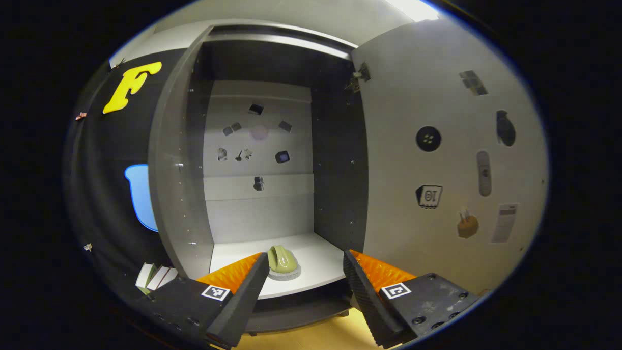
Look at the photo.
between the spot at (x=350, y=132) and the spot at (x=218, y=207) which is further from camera The spot at (x=218, y=207)
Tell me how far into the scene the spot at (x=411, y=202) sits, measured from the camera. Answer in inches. 8.8 in
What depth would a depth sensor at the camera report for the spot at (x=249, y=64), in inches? 13.0 in
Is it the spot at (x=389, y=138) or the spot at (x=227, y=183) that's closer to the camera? The spot at (x=389, y=138)
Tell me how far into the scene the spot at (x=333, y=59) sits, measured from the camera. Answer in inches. 12.7 in
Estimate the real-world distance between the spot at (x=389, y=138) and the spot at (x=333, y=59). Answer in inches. 11.2 in
